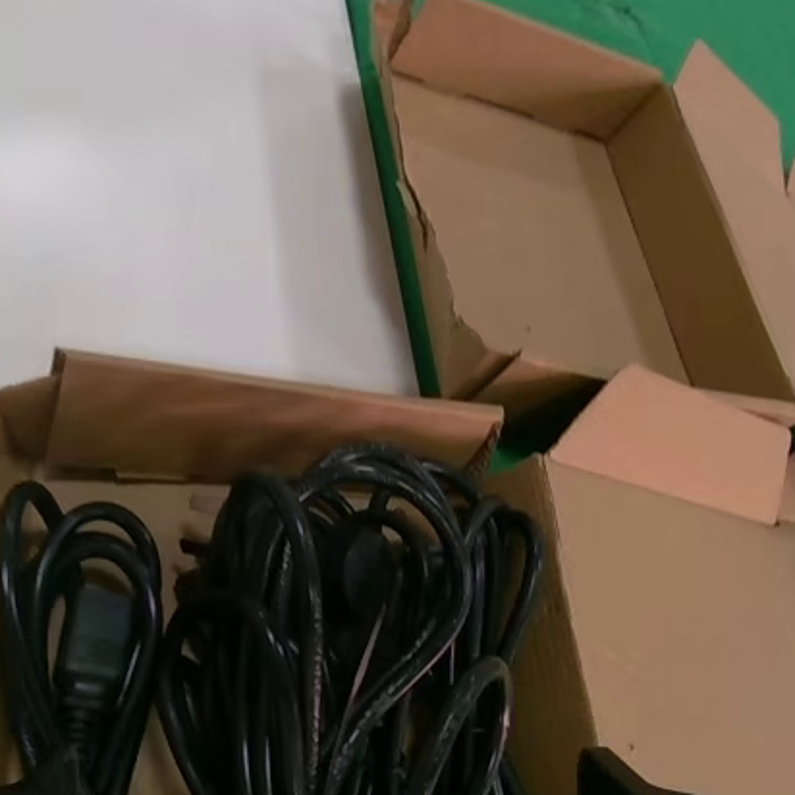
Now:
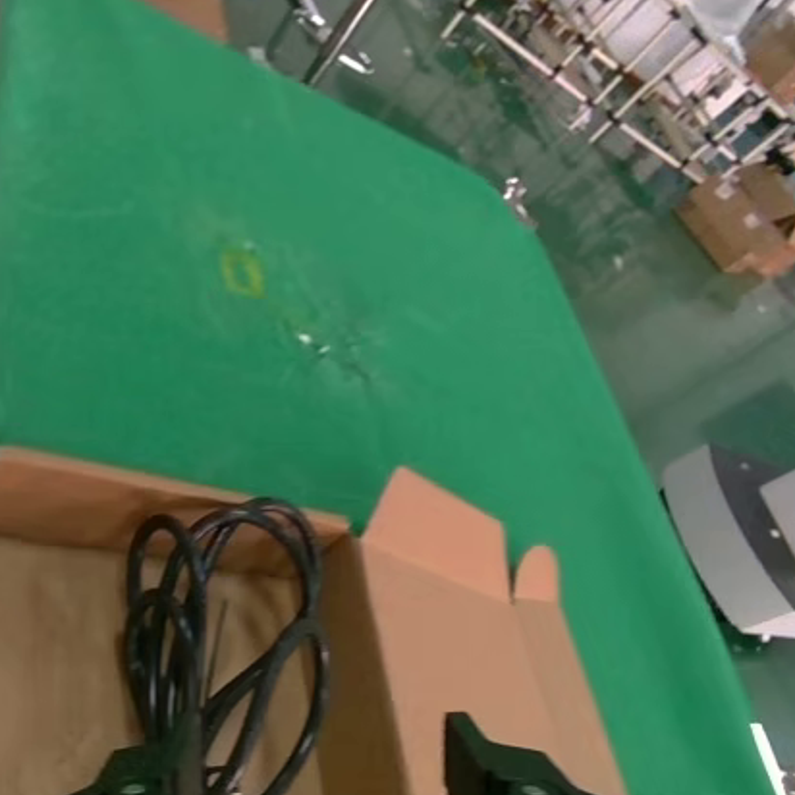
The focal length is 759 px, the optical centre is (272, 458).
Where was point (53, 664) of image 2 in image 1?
[460, 159]
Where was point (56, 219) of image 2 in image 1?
out of view
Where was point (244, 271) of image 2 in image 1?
out of view
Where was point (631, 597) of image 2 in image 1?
out of view
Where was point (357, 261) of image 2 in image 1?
out of view
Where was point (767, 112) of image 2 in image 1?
out of view
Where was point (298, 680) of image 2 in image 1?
[620, 203]
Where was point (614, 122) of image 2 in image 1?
out of view
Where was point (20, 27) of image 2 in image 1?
out of view
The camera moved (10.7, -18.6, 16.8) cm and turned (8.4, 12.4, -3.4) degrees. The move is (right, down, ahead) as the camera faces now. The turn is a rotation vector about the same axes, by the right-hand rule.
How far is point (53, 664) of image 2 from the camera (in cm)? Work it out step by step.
Match in image 1: (460, 159)
Lens distortion: small
With the camera's turn undone = (460, 159) rotated by (-8.4, -12.4, 3.4) degrees = (300, 294)
Shift in y = 294 - 664 = -370 px
Pixels from centre = 294 - 458 = -164 px
Depth = (focal length × move down - pixels from centre × move ahead) / shift = (759 × (-18.6) - (-164) × 16.8) / (-370) = (-14117.4 - (-2755.2)) / (-370) = -11362.2 / (-370) = 30.7 cm
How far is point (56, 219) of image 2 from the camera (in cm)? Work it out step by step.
Match in image 1: out of view, so can't triangulate
Estimated depth ≈ 44.5 cm
